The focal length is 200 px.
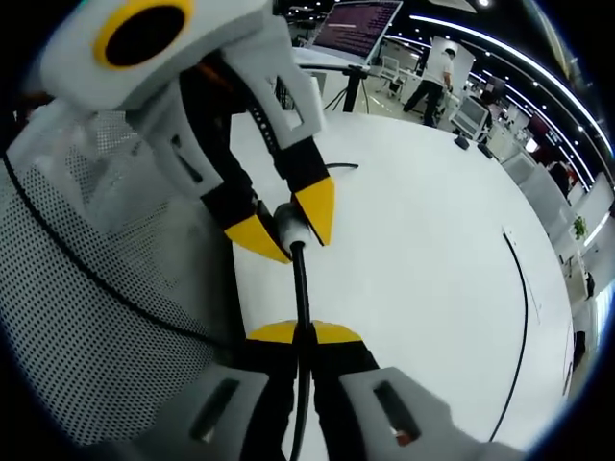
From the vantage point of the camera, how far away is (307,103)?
2.90 inches

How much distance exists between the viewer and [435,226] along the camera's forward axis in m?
0.284

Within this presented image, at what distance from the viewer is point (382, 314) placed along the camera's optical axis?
19.6 cm

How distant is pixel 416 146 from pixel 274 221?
0.500 meters

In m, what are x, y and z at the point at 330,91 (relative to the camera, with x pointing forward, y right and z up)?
(1.622, 0.217, 1.372)

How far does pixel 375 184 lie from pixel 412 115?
13.330ft

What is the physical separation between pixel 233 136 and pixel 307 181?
33.3 centimetres

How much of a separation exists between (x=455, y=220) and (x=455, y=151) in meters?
0.398

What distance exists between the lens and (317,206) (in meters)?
0.106

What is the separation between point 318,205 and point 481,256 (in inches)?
13.87

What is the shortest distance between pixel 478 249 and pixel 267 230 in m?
0.372

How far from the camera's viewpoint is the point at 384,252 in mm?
243

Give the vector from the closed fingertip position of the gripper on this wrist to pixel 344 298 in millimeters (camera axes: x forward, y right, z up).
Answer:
(77, 34, -7)

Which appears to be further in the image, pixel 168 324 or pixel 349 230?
pixel 349 230

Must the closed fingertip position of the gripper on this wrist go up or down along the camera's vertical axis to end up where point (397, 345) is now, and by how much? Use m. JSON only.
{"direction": "down", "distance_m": 0.058}

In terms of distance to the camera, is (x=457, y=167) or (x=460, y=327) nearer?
(x=460, y=327)

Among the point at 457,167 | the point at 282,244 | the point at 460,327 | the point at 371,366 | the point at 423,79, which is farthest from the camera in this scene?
the point at 423,79

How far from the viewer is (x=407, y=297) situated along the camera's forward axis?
210mm

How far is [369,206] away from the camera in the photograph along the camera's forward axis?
28.5cm

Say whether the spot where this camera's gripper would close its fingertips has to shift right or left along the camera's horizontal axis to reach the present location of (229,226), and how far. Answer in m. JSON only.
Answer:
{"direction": "left", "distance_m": 0.045}

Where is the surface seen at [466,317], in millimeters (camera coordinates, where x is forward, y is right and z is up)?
(198, 220, -117)

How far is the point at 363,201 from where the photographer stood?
28.8 cm

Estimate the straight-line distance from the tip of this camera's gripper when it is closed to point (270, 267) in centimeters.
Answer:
9.9

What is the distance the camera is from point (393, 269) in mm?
230

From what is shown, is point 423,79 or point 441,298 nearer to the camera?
point 441,298

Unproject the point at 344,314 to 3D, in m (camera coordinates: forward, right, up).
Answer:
(0.192, 0.037, -0.083)

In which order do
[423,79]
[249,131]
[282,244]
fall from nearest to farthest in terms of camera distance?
[282,244] < [249,131] < [423,79]
